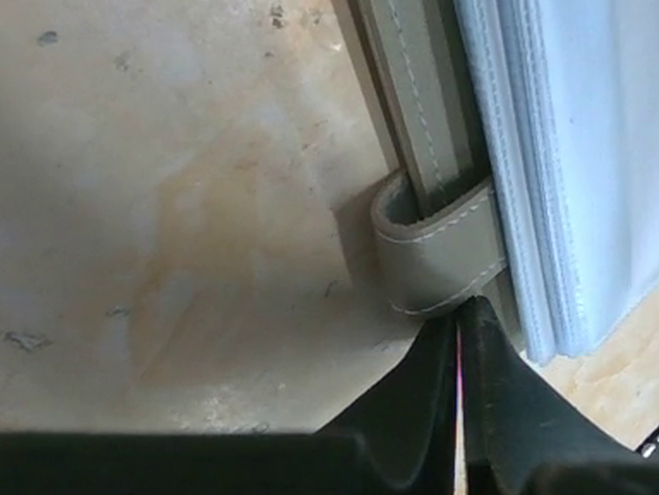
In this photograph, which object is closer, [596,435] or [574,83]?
[596,435]

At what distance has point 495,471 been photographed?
6.8 centimetres

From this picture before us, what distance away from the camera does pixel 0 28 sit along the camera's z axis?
0.285 feet

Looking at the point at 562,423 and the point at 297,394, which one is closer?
the point at 562,423

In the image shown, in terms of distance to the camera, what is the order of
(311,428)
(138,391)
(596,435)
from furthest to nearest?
(311,428), (138,391), (596,435)

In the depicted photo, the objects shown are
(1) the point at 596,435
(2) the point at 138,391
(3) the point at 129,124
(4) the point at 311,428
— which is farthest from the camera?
(4) the point at 311,428

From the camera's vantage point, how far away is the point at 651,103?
0.429ft

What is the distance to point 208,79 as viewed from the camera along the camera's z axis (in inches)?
4.01

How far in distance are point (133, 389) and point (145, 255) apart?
0.023 m

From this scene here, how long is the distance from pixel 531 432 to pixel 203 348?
0.194ft

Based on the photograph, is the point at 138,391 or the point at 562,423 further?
the point at 138,391

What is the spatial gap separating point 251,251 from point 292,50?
32 mm

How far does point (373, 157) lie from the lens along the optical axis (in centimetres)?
12.2

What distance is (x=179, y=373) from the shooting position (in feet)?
0.402

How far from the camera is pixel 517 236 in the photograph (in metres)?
0.131

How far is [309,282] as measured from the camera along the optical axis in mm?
128

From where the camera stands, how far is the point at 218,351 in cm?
12.5

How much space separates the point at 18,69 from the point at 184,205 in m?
0.028

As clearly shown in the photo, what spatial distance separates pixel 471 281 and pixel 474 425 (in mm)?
51

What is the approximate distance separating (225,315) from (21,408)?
0.098 feet

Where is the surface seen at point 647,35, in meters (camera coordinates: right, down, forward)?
(0.055, -0.037, 0.121)

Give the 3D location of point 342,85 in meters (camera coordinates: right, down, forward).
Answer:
(0.002, -0.024, 0.113)

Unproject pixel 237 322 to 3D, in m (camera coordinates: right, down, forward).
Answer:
(-0.014, 0.012, 0.124)
